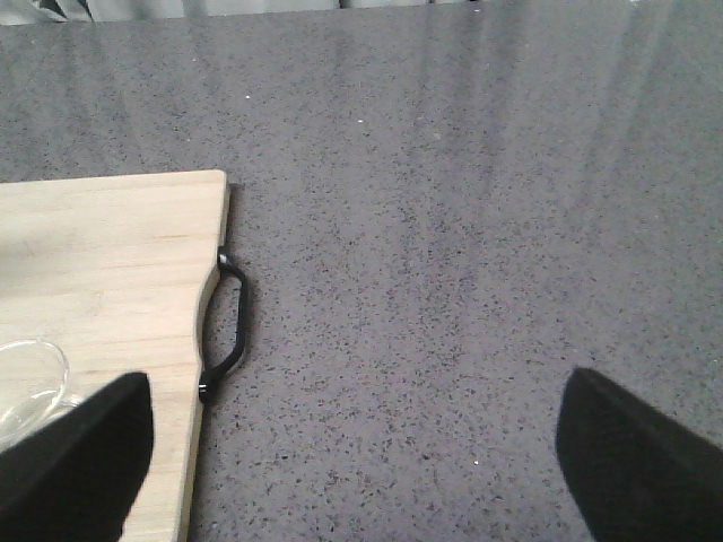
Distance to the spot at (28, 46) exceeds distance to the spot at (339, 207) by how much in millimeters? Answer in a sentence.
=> Compared with the spot at (339, 207), the spot at (28, 46) is farther from the lens by 196 mm.
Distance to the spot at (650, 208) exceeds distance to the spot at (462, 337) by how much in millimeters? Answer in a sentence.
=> Compared with the spot at (462, 337), the spot at (650, 208) is farther from the lens by 80 mm.
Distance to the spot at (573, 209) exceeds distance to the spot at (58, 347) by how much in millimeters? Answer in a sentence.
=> Compared with the spot at (58, 347), the spot at (573, 209) is farther from the lens by 103 mm.
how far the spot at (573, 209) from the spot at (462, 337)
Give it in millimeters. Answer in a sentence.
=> A string stretched from the spot at (573, 209) to the spot at (462, 337) would measure 155 mm.
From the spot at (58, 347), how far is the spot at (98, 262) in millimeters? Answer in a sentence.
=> The estimated distance from the spot at (98, 262) to the spot at (58, 347) is 68 mm.
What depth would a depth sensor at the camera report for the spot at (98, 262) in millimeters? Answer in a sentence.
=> The spot at (98, 262) is at a depth of 372 mm.
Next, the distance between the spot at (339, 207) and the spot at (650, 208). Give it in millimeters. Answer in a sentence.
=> The vector from the spot at (339, 207) to the spot at (650, 208) has a length of 239 mm.
